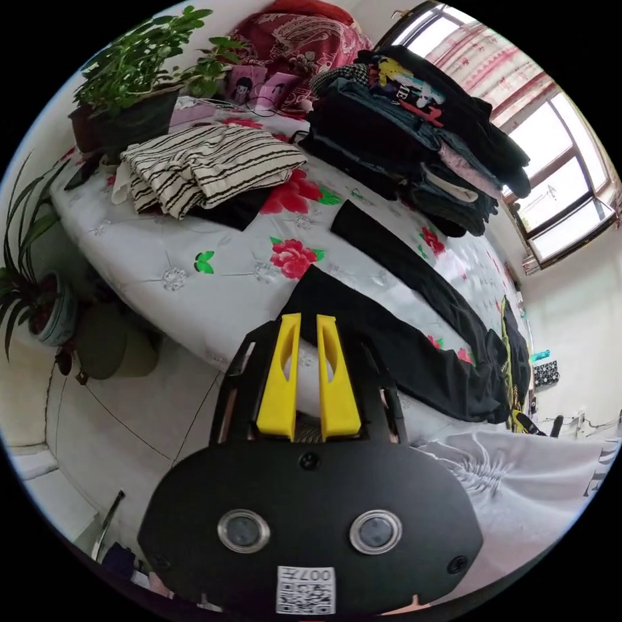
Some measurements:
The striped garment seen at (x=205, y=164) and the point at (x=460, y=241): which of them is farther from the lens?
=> the point at (x=460, y=241)
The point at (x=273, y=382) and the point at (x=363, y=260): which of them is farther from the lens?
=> the point at (x=363, y=260)
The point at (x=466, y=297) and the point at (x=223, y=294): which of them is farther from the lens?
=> the point at (x=466, y=297)
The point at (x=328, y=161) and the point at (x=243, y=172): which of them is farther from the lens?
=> the point at (x=328, y=161)
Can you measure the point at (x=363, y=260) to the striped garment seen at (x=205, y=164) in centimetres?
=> 26.5 centimeters
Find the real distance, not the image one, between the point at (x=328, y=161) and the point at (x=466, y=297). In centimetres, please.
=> 53.2 centimeters
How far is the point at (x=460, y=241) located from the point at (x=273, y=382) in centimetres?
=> 87.9 centimeters
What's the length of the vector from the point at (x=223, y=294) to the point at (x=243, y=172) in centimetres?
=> 15.3 centimeters
